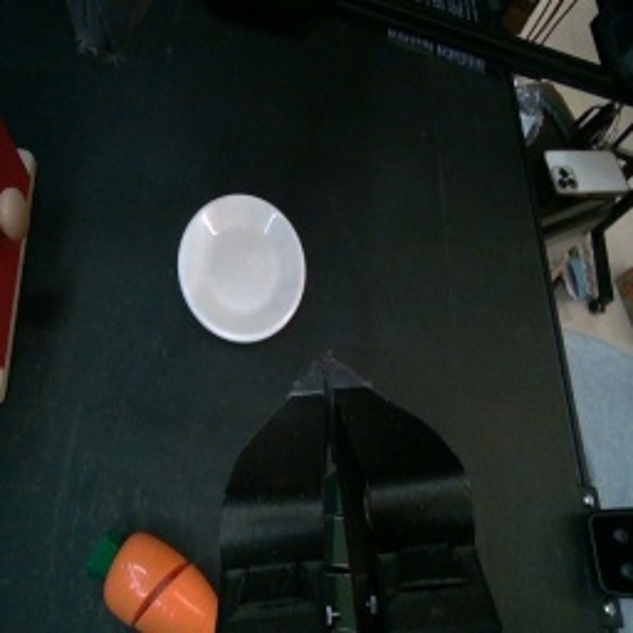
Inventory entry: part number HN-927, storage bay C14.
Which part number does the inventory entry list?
The inventory entry lists part number HN-927.
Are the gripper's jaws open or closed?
The gripper's jaws are closed.
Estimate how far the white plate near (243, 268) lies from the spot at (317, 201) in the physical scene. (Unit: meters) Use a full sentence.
A string stretched from the spot at (317, 201) to the white plate near (243, 268) would measure 0.094m.
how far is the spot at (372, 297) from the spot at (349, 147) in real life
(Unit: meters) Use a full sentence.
A straight line from the spot at (349, 147) to the spot at (372, 297) would be 0.128m long.
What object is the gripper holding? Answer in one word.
Nothing
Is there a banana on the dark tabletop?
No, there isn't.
